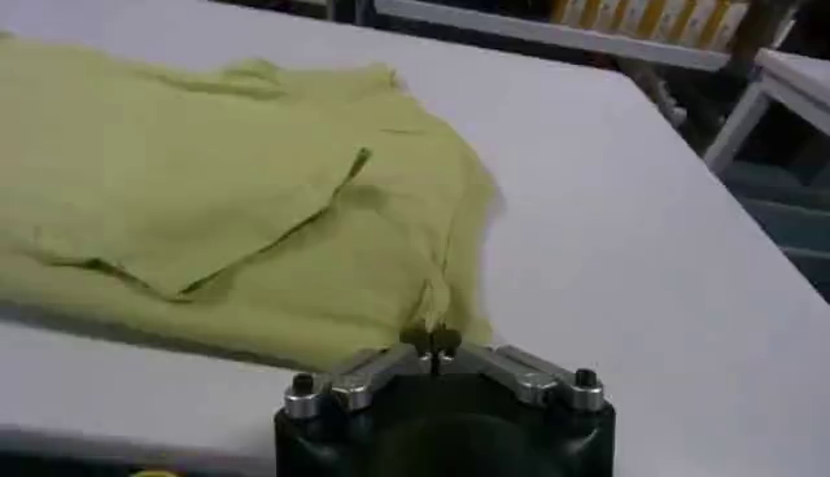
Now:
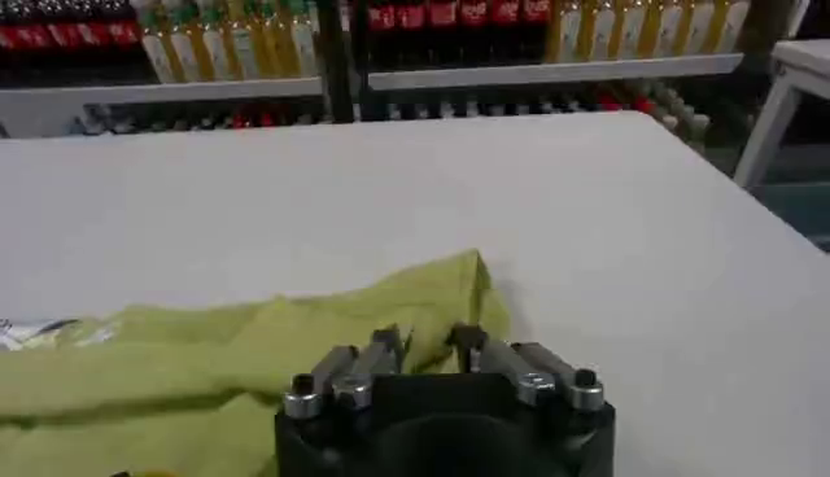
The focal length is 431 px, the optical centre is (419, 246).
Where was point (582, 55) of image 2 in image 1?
[587, 22]
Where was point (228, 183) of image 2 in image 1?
[225, 50]
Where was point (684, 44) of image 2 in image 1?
[680, 34]
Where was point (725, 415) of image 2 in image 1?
[626, 295]
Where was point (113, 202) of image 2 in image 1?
[104, 42]
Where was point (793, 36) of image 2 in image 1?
[776, 47]
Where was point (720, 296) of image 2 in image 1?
[648, 221]
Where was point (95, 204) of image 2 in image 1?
[85, 39]
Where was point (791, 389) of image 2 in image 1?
[681, 288]
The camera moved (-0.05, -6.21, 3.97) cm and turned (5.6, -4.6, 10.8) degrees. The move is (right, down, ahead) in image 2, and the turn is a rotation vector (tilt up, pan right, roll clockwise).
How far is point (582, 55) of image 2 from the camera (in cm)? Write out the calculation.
In image 1: (587, 22)
Lens distortion: small
Corrected for the turn = (587, 22) rotated by (-5.6, 4.6, -10.8) degrees = (578, 37)
Shift in y = 37 - 55 = -18 px
Pixels from centre = 37 - 246 = -209 px
Depth = (focal length * move down - pixels from centre * move ahead) / shift = (431 * (-6.21) - (-209) * 3.97) / (-18) = (-2676.51 - (-829.73)) / (-18) = -1846.78 / (-18) = 102.6 cm
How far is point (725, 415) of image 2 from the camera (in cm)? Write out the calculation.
In image 1: (626, 295)
Lens distortion: small
Corrected for the turn = (626, 295) rotated by (-5.6, 4.6, -10.8) degrees = (683, 296)
Shift in y = 296 - 415 = -119 px
Pixels from centre = 296 - 246 = 50 px
Depth = (focal length * move down - pixels from centre * move ahead) / shift = (431 * (-6.21) - 50 * 3.97) / (-119) = (-2676.51 - 198.5) / (-119) = -2875.01 / (-119) = 24.2 cm
